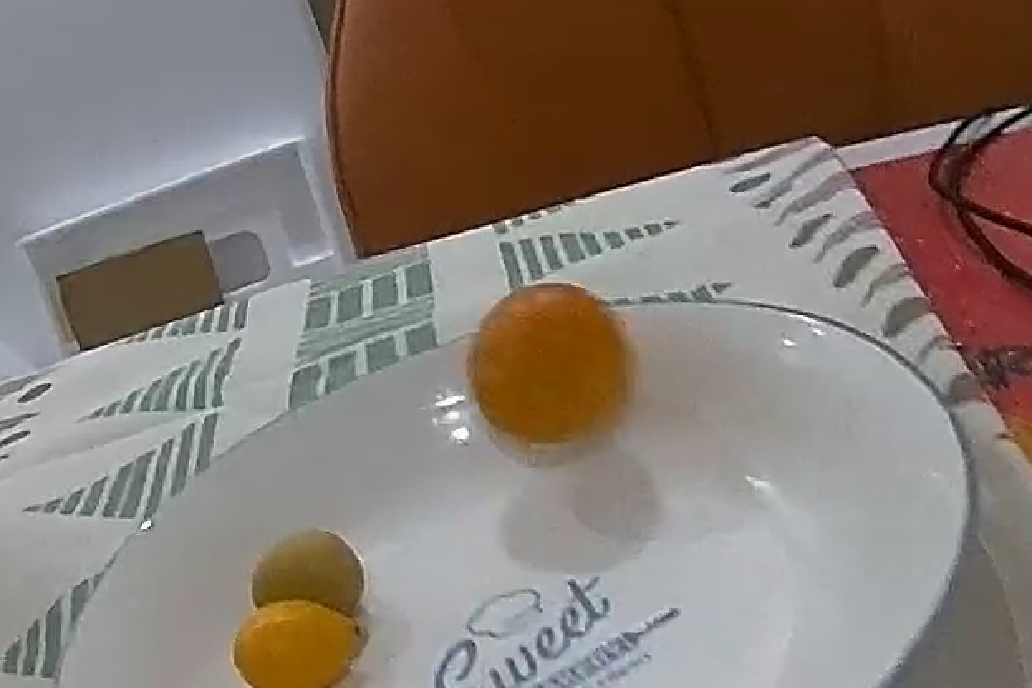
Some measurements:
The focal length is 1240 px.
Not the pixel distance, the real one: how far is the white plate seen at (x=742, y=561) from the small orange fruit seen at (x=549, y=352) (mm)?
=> Roughly 74 millimetres.
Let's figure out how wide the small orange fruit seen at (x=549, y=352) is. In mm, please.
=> Roughly 41 millimetres.
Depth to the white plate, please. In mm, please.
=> Roughly 280 millimetres.
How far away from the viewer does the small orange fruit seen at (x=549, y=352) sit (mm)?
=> Roughly 312 millimetres.
